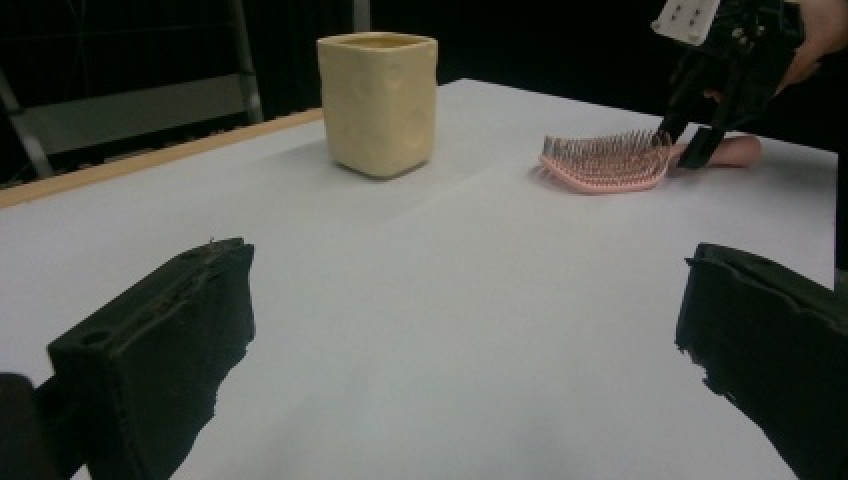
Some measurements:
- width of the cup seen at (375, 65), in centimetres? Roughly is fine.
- 10 cm
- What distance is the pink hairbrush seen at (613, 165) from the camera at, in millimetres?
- 394 mm
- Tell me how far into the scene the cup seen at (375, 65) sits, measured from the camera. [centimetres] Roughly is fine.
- 33 cm
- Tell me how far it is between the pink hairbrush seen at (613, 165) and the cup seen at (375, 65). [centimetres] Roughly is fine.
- 23 cm
